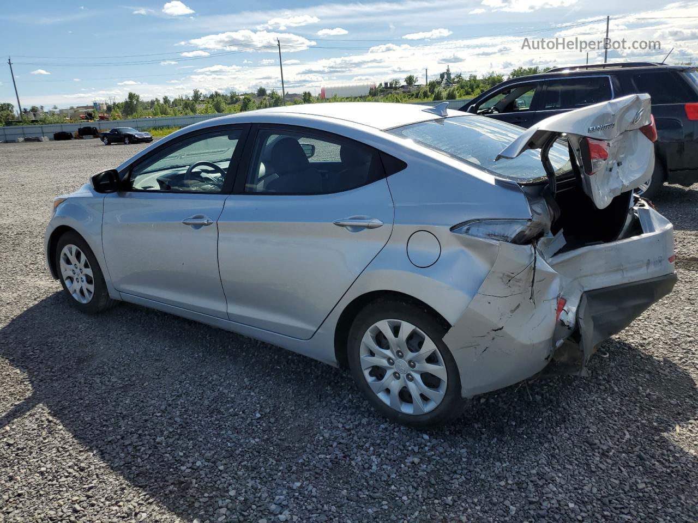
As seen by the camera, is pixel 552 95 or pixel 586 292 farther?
pixel 552 95

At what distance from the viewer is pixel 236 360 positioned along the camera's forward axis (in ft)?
12.9

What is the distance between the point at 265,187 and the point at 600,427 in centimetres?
234

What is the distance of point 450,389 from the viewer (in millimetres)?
2803

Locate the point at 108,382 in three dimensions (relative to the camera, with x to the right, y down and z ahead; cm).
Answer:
(-162, 81, 371)

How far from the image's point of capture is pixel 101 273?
180 inches

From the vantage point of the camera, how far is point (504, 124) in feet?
13.2

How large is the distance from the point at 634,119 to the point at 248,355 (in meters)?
2.87

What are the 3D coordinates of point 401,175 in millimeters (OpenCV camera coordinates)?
(272, -451, 2877)

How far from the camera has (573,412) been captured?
3.09 m

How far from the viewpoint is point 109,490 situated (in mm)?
2674

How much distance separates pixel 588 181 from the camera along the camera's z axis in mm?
2773

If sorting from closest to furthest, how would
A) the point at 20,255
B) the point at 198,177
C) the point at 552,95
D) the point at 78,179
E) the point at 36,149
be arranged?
the point at 198,177 < the point at 20,255 < the point at 552,95 < the point at 78,179 < the point at 36,149

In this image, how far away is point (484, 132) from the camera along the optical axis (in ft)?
11.8

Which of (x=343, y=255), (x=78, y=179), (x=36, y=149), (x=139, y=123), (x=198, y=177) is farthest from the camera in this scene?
(x=139, y=123)

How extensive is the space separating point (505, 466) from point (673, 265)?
1630 mm

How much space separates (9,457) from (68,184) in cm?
1233

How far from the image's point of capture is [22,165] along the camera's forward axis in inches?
851

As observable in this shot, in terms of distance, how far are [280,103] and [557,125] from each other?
203ft

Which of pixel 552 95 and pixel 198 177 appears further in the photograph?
pixel 552 95

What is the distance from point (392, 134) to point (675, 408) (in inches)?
86.3

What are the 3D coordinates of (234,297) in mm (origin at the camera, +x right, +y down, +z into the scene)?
(-745, 235, 3580)

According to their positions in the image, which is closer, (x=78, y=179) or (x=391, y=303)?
(x=391, y=303)
